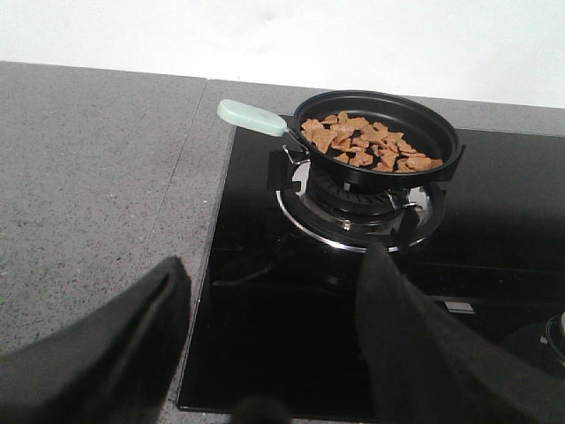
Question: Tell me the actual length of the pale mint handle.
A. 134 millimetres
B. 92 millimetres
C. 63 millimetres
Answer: C

